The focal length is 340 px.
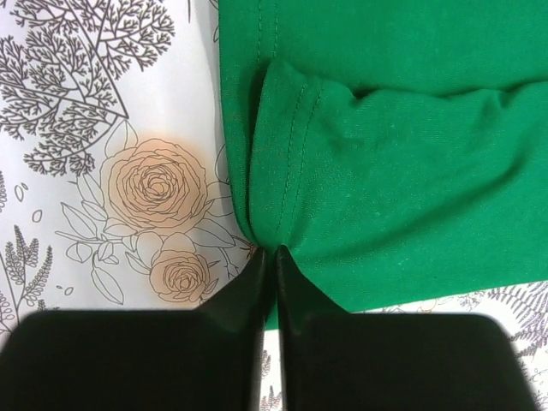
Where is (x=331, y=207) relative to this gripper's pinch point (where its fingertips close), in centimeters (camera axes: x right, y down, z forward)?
(2.6, -2.0, -0.5)

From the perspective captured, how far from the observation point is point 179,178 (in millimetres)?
133

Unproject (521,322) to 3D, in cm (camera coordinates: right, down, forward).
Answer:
(15.2, 7.0, 20.5)

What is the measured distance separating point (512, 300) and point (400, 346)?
214 millimetres

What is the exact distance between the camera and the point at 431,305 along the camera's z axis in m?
0.184

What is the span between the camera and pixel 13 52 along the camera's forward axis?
0.109 m

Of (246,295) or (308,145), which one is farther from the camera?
(308,145)

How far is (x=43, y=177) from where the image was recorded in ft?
0.404

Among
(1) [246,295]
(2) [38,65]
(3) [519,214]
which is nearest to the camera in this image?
(1) [246,295]

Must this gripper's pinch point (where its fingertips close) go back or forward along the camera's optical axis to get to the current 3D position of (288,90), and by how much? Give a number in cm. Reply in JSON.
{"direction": "back", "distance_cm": 2.2}

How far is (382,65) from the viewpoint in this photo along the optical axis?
0.132 meters

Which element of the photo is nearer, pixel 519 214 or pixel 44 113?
pixel 44 113

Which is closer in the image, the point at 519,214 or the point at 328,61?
the point at 328,61

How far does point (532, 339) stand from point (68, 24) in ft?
0.960

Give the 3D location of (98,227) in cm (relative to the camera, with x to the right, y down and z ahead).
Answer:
(-7.0, 0.7, 13.4)

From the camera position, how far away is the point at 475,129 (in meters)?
0.142

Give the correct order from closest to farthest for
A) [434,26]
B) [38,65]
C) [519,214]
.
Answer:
[38,65]
[434,26]
[519,214]

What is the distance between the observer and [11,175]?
121 millimetres

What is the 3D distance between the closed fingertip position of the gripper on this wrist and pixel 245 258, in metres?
0.012

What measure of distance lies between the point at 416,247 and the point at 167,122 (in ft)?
0.400

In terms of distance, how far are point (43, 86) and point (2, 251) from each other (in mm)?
66

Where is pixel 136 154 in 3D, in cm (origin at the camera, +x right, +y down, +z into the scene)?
(-5.2, -2.1, 12.7)

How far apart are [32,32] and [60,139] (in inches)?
1.35

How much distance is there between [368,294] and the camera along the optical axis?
0.164 m

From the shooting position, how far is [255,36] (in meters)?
0.121

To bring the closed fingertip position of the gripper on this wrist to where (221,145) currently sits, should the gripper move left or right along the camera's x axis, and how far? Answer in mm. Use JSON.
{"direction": "left", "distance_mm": 19}
